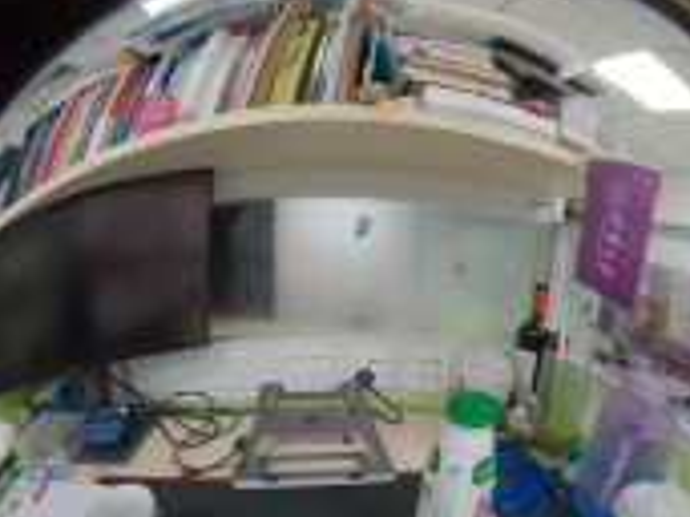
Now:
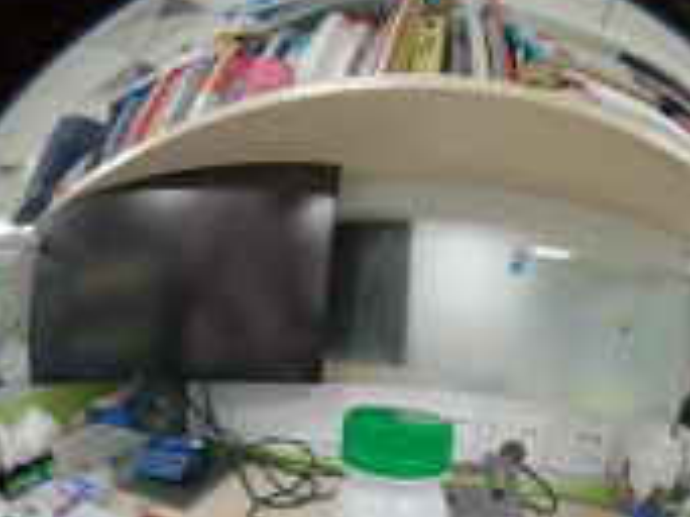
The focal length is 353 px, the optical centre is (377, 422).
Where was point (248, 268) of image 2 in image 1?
[145, 263]
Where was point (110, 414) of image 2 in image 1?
[50, 403]
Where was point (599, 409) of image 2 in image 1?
[438, 338]
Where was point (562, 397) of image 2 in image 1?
[405, 331]
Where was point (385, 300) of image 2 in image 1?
[255, 269]
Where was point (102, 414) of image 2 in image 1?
[44, 405]
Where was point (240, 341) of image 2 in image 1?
[145, 322]
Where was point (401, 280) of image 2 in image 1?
[267, 251]
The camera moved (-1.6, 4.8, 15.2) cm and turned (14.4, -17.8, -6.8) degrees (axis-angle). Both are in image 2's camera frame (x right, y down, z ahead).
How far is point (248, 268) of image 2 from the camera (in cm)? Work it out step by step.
Match in image 1: (145, 263)
Lens distortion: too large to triangulate
Estimated depth ≈ 43.7 cm
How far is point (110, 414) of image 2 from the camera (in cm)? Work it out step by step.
Match in image 1: (50, 403)
Lens distortion: too large to triangulate
Estimated depth ≈ 51.2 cm
